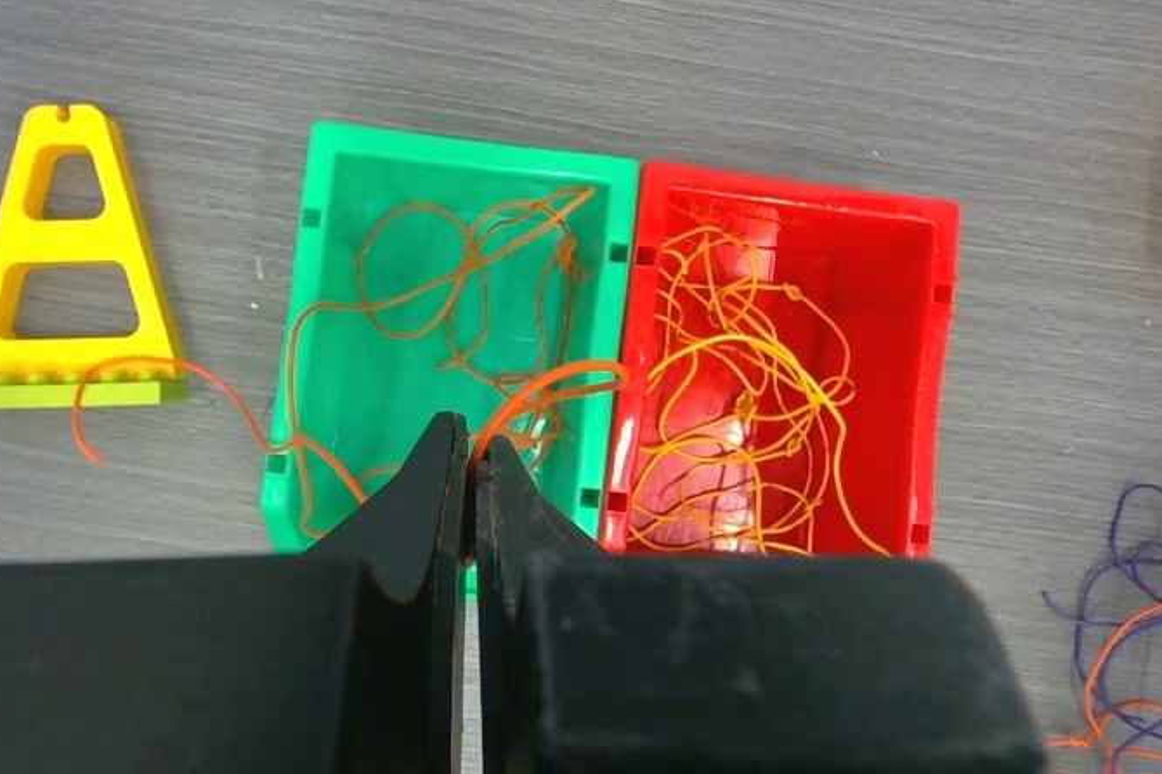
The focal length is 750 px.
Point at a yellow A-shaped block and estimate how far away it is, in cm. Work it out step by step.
Position in the image: (66, 261)
Edge pixels: (57, 106), (57, 406)
Size in pixels = 406 - 106 = 300 px
True size: about 13.4 cm
Depth = focal length * true size / size in pixels = 750 * 13.4 / 300 = 33.5 cm
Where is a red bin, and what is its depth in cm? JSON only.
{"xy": [793, 200], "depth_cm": 27.2}
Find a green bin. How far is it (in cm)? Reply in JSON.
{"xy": [463, 148], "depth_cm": 27.0}
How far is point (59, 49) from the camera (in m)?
0.347
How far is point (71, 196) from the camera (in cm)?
34.5
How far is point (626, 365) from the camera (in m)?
0.269
